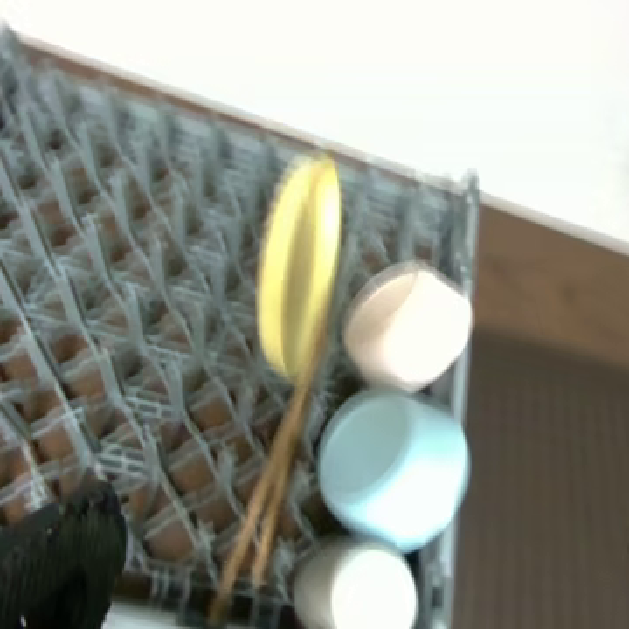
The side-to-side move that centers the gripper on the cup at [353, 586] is 1.1 cm to the left.
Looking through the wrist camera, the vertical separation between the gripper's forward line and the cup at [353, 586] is 23.8 cm down.
